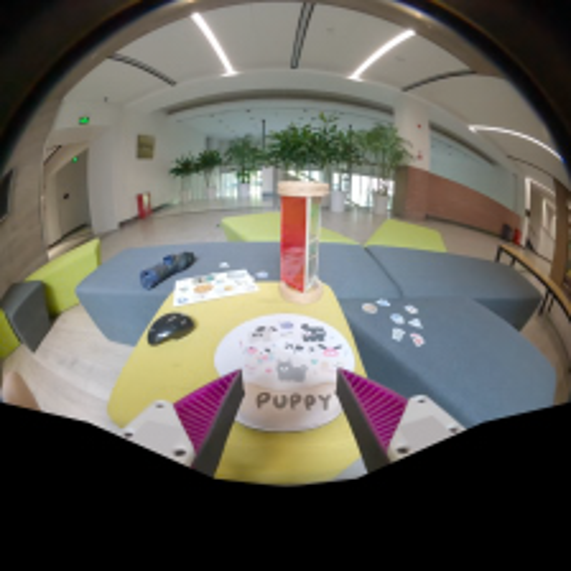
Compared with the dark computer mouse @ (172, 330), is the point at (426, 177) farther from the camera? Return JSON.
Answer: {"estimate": true}
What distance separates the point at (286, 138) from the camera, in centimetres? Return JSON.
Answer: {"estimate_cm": 322.6}
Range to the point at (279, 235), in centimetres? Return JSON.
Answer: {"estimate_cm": 108.4}
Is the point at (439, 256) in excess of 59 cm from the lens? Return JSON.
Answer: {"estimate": true}
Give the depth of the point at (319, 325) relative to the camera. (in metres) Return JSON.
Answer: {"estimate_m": 0.415}
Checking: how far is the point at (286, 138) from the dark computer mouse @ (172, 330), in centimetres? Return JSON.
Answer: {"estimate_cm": 386.3}
